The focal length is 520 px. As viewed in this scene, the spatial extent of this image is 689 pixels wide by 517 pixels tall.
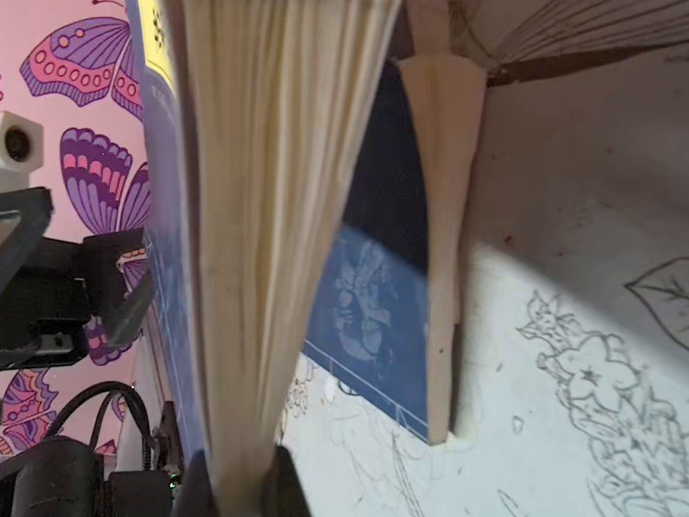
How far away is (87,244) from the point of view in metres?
0.303

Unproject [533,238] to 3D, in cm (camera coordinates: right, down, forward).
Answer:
(5.9, -0.8, 18.6)

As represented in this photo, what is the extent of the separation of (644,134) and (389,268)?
90 mm

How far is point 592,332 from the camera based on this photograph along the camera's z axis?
16.9 cm

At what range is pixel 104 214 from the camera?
63.7 centimetres

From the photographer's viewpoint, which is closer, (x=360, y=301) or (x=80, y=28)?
(x=360, y=301)

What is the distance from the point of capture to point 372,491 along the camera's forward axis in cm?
25.0

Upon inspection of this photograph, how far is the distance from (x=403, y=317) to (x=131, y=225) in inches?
21.71

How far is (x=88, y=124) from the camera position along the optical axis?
582 mm

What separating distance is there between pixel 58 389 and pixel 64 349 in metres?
0.510

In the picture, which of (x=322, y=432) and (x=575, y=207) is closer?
(x=575, y=207)

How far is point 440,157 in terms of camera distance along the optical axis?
0.188 meters

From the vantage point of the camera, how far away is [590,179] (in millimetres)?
171

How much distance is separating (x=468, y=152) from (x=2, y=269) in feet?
0.631

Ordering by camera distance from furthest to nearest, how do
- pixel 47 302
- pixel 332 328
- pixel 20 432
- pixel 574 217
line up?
pixel 20 432, pixel 47 302, pixel 332 328, pixel 574 217

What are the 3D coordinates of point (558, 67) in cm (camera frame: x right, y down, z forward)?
(6.7, -5.9, 18.0)

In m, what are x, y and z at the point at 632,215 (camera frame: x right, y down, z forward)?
(0.076, -0.013, 0.161)

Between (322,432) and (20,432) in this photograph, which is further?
(20,432)

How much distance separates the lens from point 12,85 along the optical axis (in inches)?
20.68

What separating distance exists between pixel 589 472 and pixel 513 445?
0.082 ft

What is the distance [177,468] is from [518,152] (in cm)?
43.1

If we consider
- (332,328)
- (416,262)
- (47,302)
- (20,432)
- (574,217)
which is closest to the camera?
(574,217)

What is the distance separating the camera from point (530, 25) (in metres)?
0.190
